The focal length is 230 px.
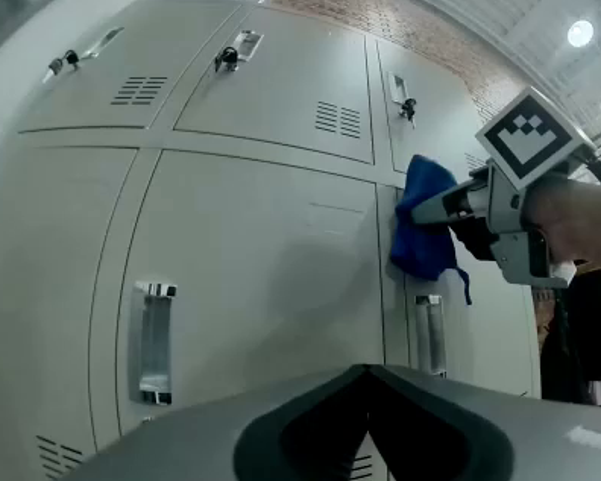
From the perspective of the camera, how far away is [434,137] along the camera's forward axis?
352 millimetres

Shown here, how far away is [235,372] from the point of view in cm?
19.3

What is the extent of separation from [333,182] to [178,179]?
175mm

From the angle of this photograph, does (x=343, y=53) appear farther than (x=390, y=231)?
Yes

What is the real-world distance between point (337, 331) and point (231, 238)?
5.51 inches

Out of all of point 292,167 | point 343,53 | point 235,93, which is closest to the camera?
point 292,167

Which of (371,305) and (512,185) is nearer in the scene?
(512,185)

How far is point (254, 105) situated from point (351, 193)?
182mm

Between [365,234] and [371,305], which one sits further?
[365,234]

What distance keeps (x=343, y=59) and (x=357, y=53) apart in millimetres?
58

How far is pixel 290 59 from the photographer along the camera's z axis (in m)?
0.35

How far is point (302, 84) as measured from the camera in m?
0.34

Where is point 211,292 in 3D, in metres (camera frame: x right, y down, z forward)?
(-0.084, 0.047, 0.216)

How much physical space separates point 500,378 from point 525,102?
349 millimetres

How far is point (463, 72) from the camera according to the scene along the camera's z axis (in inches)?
70.90

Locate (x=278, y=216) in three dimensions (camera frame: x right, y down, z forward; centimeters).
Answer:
(-2.4, -2.6, 25.1)

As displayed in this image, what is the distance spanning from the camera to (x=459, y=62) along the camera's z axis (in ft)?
6.15

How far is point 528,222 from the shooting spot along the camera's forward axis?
0.12 meters

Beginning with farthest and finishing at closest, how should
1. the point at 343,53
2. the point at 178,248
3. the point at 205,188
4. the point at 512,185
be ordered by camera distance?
the point at 343,53
the point at 205,188
the point at 178,248
the point at 512,185

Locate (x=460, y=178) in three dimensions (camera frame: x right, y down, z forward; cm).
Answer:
(27.0, -11.6, 32.8)

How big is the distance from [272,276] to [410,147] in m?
0.29

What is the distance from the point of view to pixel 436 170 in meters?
0.22

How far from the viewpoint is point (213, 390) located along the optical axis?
0.607ft
